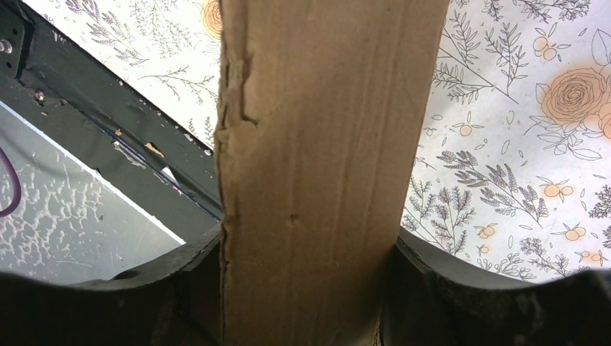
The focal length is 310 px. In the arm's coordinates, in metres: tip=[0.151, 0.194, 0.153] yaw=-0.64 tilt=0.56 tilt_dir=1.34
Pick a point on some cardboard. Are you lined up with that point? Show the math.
Cardboard: pixel (327, 61)
Where the gripper would land: (306, 214)
Gap right in the image ≈ 0.021 m
Gap up in the image ≈ 0.069 m
Image right, in the arm's axes = (cos(yaw), sin(yaw)) = (cos(-0.64), sin(-0.64)) = (0.802, -0.597)
Image up, in the arm's axes = (-sin(yaw), cos(yaw)) = (0.597, 0.802)
Move = gap right × image right + gap up × image up = 0.021 × (0.802, -0.597) + 0.069 × (0.597, 0.802) = (0.058, 0.043) m
Goal = tip + move = (0.151, 0.194) + (0.058, 0.043) = (0.209, 0.237) m
Distance to move = √(0.058² + 0.043²) = 0.072 m
Lined up (within 0.02 m)? 0.072 ≥ 0.02, so no
